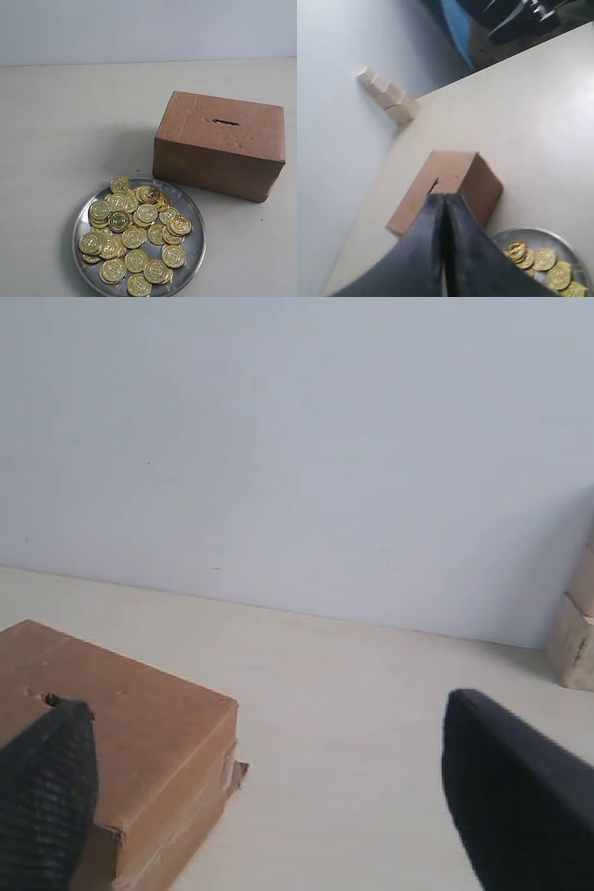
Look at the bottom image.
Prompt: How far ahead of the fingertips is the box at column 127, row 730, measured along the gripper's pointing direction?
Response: 22.3cm.

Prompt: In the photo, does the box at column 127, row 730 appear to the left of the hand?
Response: Yes.

